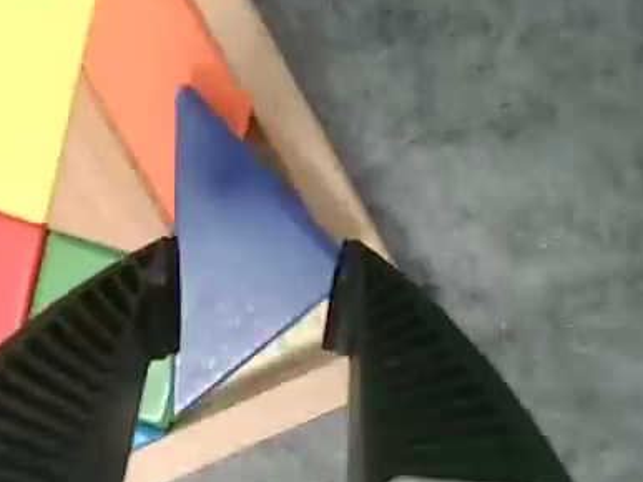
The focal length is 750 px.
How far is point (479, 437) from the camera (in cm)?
8.6
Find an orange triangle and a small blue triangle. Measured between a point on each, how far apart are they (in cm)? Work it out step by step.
Orange triangle: at (152, 47), depth ≈ 15.0 cm
Small blue triangle: at (255, 251), depth ≈ 14.7 cm
Gap in the image plane ≈ 4.6 cm
Depth gap = 15.0 − 14.7 = 0.3 cm
Total distance = √(gap in the image plane² + depth gap²) = √(4.6² + 0.3²) = 4.6 cm
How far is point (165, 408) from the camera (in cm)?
16.2
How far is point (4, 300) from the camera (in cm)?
16.3
